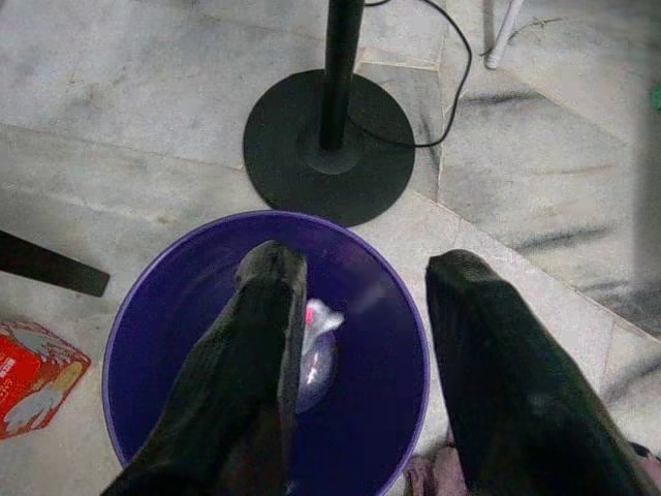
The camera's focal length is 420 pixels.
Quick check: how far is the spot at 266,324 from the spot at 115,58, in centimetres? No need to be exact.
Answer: Best guess: 82 cm.
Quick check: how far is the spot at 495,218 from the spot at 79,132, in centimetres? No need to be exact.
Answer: Best guess: 70 cm.
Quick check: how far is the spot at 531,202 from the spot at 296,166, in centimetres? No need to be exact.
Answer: Best guess: 41 cm.
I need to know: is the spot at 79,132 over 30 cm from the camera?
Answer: yes
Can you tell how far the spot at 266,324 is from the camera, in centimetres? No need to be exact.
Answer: 7 cm from the camera.
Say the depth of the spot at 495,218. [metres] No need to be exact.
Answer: Close to 0.71 m.
